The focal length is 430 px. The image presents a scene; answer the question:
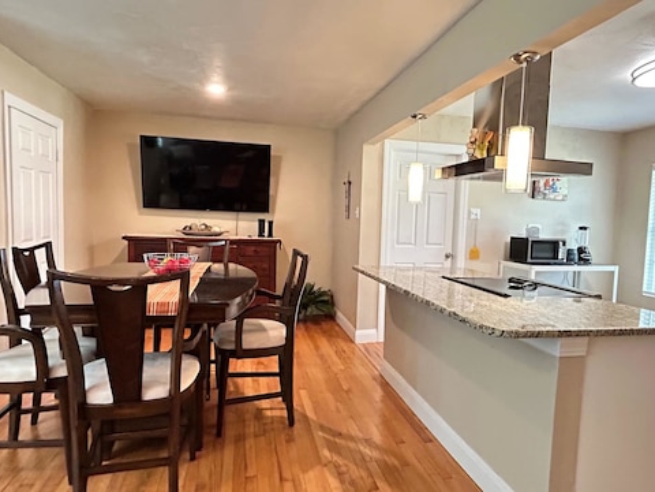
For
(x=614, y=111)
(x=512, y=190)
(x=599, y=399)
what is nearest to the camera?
(x=599, y=399)

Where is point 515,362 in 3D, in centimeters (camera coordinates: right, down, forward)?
(81, 50, 183)

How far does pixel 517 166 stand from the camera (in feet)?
6.06

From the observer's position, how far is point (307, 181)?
5320 mm

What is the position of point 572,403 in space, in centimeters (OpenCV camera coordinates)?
(93, 59, 158)

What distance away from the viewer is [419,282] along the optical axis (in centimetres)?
261

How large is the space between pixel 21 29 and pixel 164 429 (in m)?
2.57

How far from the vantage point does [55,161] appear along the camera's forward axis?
154 inches

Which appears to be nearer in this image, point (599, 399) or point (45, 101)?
point (599, 399)

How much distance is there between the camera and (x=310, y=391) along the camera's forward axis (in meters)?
3.08

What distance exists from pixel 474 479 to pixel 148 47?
127 inches

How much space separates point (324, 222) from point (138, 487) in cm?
376

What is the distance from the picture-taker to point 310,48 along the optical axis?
9.24 feet

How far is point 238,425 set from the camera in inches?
101

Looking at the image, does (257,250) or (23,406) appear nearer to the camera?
(23,406)

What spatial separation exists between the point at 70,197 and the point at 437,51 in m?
3.63

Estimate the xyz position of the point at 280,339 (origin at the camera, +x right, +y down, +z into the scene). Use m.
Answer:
(-0.27, 0.54, 2.53)

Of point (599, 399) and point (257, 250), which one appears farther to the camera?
point (257, 250)

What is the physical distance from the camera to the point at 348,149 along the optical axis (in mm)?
4736

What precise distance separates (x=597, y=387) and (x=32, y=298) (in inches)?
97.7

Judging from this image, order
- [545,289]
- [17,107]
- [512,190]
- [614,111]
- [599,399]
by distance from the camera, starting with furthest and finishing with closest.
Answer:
1. [614,111]
2. [17,107]
3. [545,289]
4. [512,190]
5. [599,399]

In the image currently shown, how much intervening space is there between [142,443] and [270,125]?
376cm

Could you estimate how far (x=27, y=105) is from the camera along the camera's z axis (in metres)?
3.40
